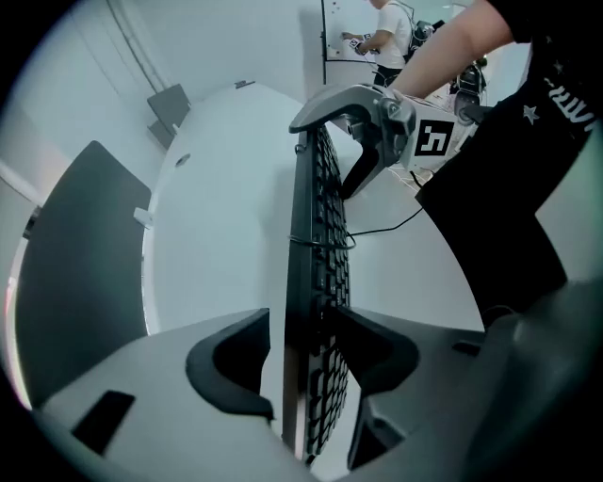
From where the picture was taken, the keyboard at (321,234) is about 10.8 cm away.
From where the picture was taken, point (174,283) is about 20.6 cm away.
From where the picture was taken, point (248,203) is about 25.4 cm away.
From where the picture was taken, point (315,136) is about 12.9 cm away.
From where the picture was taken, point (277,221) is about 23.4 cm away.
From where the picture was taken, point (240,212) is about 24.8 cm away.
